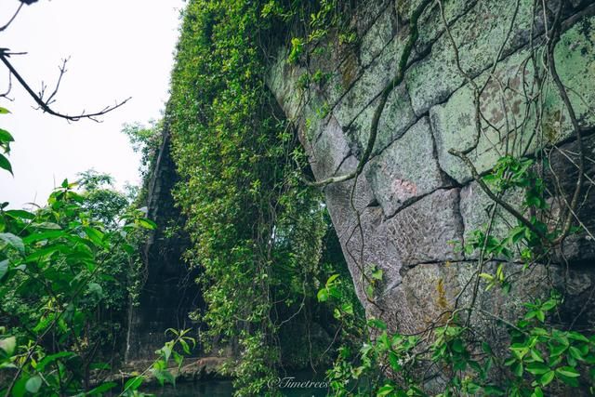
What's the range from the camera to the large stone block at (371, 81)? 333 centimeters
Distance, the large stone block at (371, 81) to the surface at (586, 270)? 189 centimeters
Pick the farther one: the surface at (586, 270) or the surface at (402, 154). The surface at (402, 154)
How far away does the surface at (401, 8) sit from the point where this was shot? 308 centimeters
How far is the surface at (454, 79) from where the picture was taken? 273 centimeters
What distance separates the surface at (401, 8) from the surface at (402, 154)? 101 centimeters
